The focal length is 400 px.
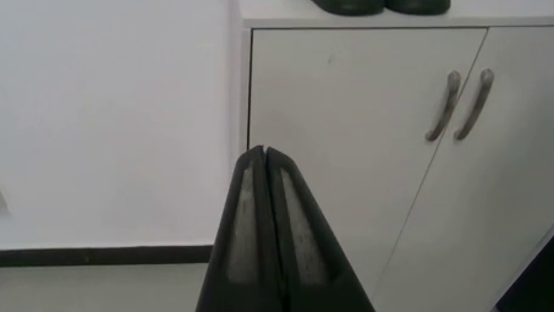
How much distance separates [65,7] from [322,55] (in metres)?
0.484

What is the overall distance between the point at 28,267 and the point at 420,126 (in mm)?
1050

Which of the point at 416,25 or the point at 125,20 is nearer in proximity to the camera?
the point at 416,25

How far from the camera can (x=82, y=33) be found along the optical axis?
2.268 ft

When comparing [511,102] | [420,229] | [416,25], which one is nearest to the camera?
[416,25]

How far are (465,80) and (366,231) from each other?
27.4 centimetres

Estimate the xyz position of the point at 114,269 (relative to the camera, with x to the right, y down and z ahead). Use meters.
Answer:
(-0.453, 0.316, 1.053)

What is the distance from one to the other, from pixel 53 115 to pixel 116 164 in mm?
168

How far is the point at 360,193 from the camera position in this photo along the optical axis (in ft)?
1.981

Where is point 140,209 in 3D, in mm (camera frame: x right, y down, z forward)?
(-343, 134, 960)

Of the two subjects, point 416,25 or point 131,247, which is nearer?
point 416,25

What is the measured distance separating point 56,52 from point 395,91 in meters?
0.590

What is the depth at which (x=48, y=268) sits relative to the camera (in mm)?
1028

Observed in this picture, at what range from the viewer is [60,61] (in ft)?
2.340

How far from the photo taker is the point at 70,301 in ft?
3.186

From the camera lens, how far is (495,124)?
56.1 cm

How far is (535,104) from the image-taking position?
1.813 ft

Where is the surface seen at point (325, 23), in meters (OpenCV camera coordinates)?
(0.049, -0.138, 0.436)

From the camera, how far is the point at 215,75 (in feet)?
2.538

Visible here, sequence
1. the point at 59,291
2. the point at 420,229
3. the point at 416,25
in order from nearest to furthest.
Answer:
1. the point at 416,25
2. the point at 420,229
3. the point at 59,291

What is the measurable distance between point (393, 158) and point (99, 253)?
2.722 ft

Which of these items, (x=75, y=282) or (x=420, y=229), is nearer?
(x=420, y=229)

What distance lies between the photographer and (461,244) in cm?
72.0
